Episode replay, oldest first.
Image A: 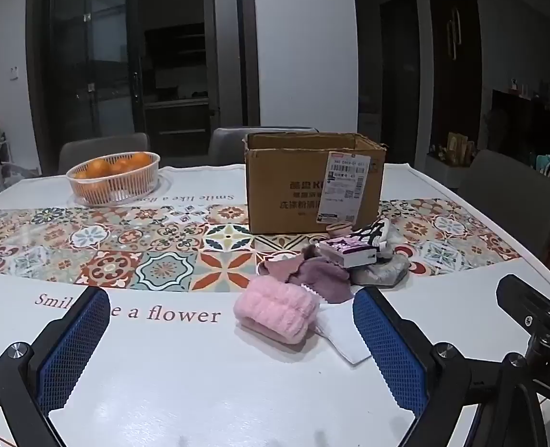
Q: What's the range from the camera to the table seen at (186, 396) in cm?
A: 23.6 cm.
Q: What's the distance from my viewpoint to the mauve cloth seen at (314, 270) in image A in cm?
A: 38.0 cm.
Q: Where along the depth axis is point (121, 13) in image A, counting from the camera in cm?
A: 130.6 cm.
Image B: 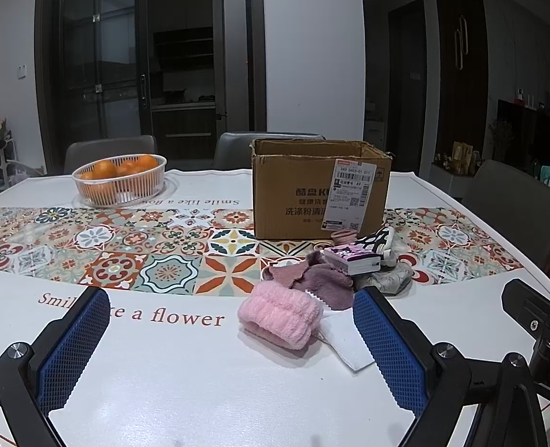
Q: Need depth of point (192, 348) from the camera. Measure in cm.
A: 29.5 cm.
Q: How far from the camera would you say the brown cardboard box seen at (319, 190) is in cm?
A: 47.7 cm.
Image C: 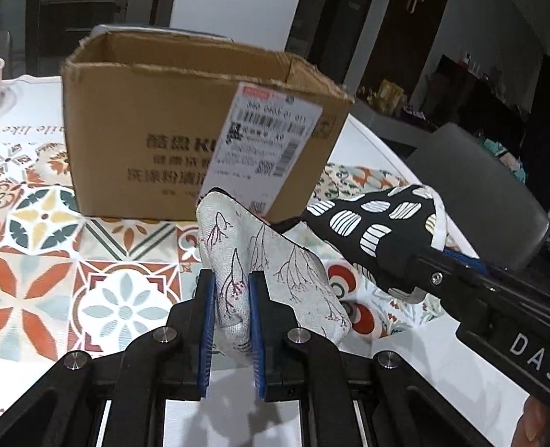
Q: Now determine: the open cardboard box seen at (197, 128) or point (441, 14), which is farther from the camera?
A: Point (441, 14).
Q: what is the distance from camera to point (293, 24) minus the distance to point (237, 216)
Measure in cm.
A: 290.7 cm.
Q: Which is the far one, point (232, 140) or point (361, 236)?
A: Point (232, 140).
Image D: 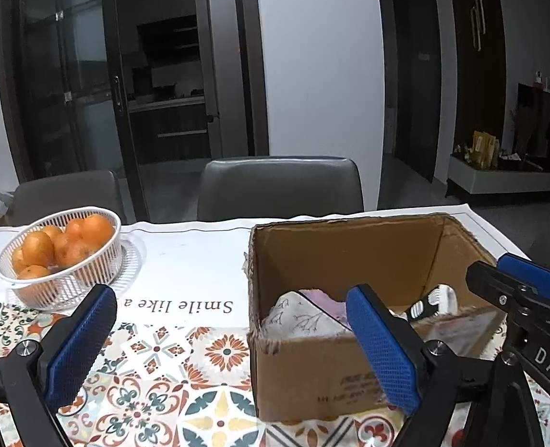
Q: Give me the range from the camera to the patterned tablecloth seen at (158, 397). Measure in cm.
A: 26.9 cm.
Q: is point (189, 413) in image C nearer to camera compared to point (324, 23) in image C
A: Yes.
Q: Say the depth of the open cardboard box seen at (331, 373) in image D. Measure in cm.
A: 19.8 cm.
